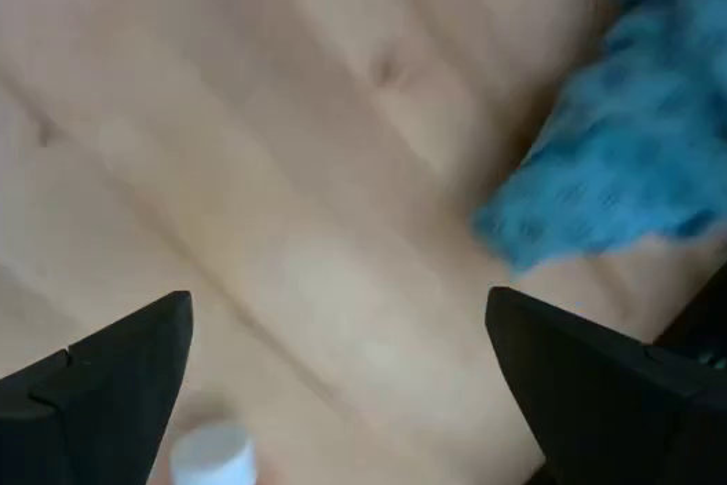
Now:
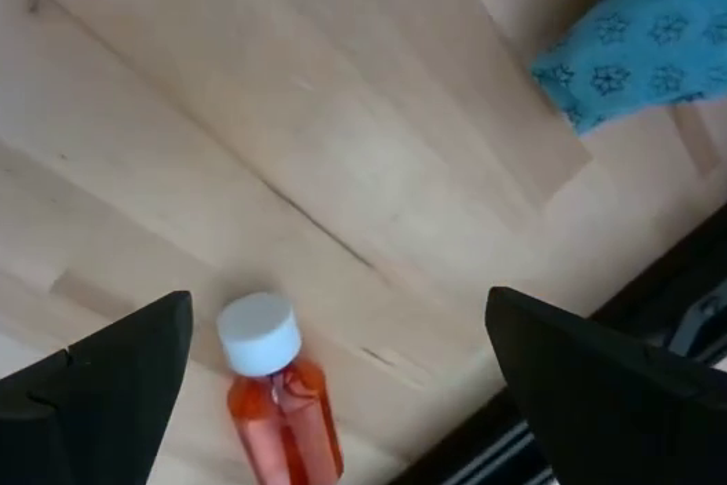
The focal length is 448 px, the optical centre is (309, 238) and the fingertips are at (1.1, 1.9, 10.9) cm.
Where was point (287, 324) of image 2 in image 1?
[244, 457]
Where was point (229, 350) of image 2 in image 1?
[177, 482]
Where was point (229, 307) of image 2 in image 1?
[185, 437]
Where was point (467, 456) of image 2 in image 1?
out of view
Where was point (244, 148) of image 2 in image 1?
[219, 272]
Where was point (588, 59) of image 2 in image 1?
[515, 212]
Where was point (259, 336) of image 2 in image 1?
[213, 467]
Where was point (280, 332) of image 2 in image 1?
[235, 464]
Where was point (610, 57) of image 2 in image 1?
[532, 211]
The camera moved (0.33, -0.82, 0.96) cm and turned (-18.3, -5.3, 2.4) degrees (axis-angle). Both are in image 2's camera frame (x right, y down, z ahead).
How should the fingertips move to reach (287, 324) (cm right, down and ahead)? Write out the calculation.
In image 1: (244, 457)
Lens distortion: small
With the camera's turn undone = (244, 457) rotated by (18.3, 5.3, -2.4) degrees = (296, 299)
Parallax in y = 299 - 324 = -25 px
Pixels from centre = 299 - 238 = 61 px
Depth = (focal length * move down - pixels from centre * move ahead) / parallax = (448 * (-0.82) - 61 * 0.96) / (-25) = (-367.36 - 58.56) / (-25) = -425.92 / (-25) = 17.0 cm
Right of the camera = (x - centre x) * depth / focal length = (287 - 309) * 17.0 / 448 = -0.8 cm
Down from the camera = (y - centre y) * depth / focal length = (324 - 238) * 17.0 / 448 = 3.3 cm
From the fingertips = (right, down, depth) - fingertips = (-0.8, 3.3, 17.0) - (1.1, 1.9, 10.9) = (-1.9, 1.4, 6.1) cm
Is that point where the fingertips would close? no
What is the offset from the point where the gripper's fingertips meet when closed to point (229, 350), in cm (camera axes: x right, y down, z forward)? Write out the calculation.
In image 1: (177, 482)
Lens distortion: small, but there's too little parallax to triangulate reliably
Depth: about 17.1 cm
Right of the camera = (x - centre x) * depth / focal length = (229 - 309) * 17.1 / 448 = -3.1 cm
Down from the camera = (y - centre y) * depth / focal length = (350 - 238) * 17.1 / 448 = 4.3 cm
From the fingertips = (right, down, depth) - fingertips = (-3.1, 4.3, 17.1) - (1.1, 1.9, 10.9) = (-4.2, 2.4, 6.2) cm
Is that point where the fingertips would close? no
